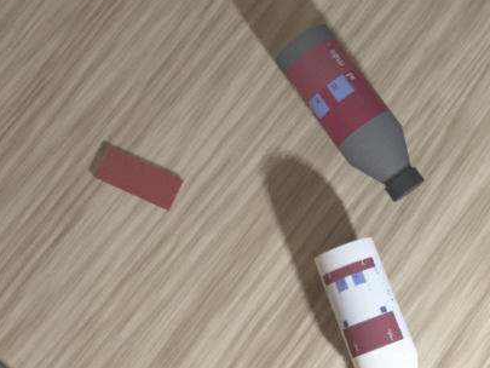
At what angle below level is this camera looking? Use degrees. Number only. 78
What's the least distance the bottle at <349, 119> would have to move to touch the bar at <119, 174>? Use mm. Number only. 117
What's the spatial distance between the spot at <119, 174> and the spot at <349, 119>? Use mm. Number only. 194
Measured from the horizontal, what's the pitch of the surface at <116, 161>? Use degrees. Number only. 0
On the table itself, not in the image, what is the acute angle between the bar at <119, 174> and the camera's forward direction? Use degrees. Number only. 61
